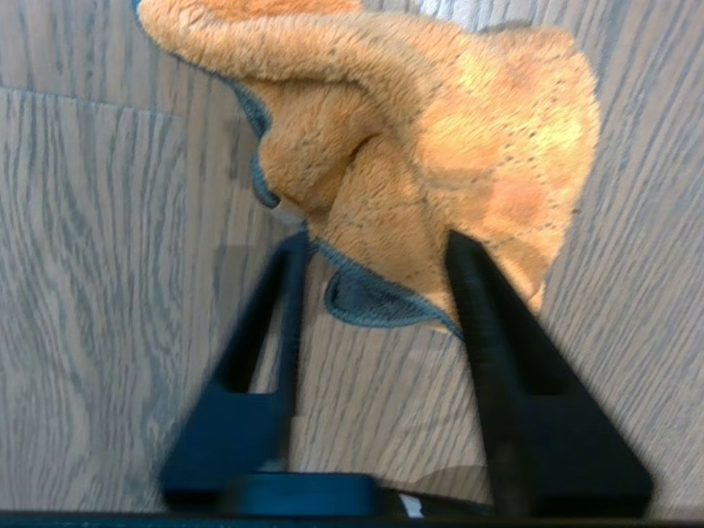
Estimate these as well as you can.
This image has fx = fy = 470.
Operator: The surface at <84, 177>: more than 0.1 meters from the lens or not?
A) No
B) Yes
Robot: B
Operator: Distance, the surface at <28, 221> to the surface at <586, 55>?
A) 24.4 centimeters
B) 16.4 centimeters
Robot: A
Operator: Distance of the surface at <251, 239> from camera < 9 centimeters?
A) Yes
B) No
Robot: B
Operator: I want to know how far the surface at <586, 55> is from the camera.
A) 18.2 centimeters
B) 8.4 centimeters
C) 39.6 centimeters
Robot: A
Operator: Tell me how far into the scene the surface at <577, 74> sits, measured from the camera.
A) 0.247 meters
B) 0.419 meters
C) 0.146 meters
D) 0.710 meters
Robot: C
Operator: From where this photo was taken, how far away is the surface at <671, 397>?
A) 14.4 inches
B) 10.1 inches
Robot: B
